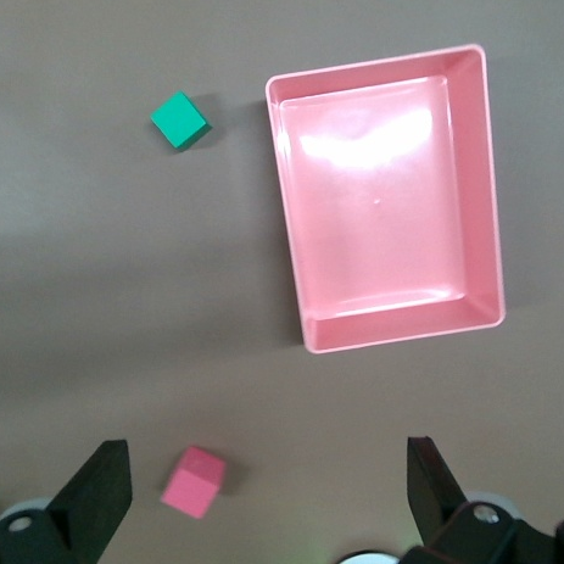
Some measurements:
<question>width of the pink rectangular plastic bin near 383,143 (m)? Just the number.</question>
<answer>0.255</answer>
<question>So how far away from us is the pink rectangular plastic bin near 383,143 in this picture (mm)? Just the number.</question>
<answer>615</answer>
